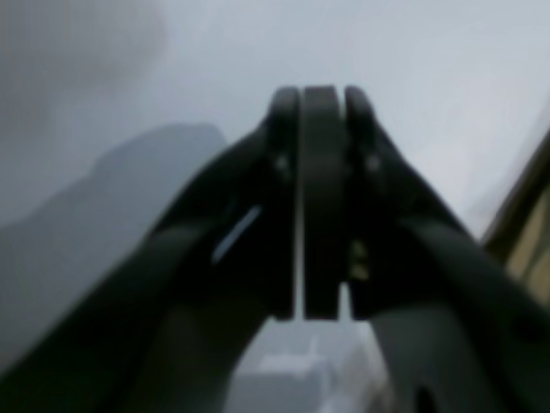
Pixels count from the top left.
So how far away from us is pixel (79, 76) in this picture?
Around 0.160 metres.
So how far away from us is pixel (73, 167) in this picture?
Around 0.161 metres.
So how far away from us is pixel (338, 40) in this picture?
Around 0.163 metres.
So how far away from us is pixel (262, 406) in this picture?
Around 0.168 metres.
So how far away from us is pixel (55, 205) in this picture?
Around 0.161 metres.
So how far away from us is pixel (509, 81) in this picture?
Around 0.167 metres.
